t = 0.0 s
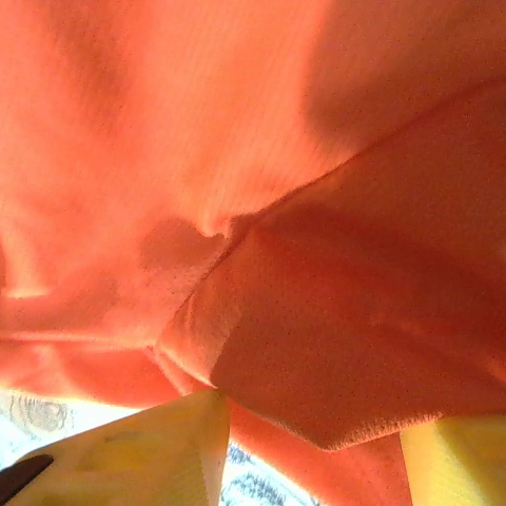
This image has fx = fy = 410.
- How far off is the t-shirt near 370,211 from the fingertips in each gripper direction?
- 12 millimeters to the right, 42 millimeters up, 15 millimeters forward
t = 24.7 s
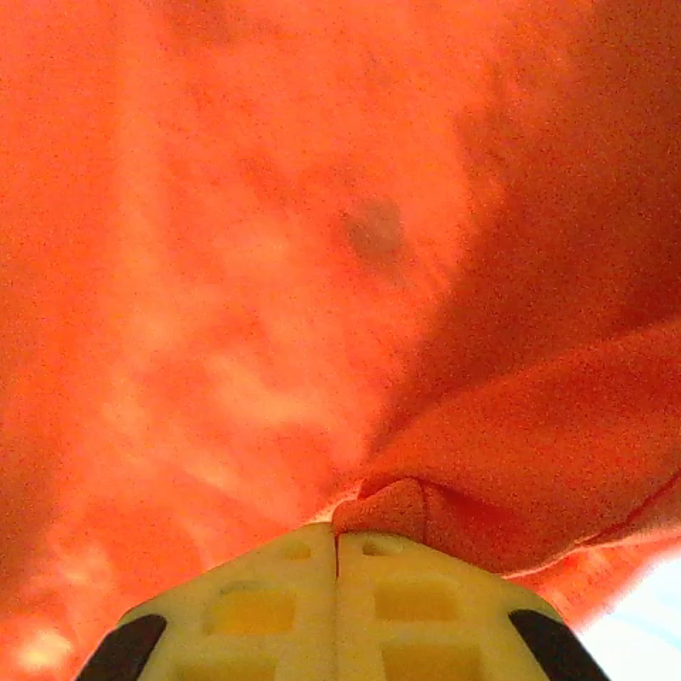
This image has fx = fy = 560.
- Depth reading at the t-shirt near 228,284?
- approximately 221 millimeters
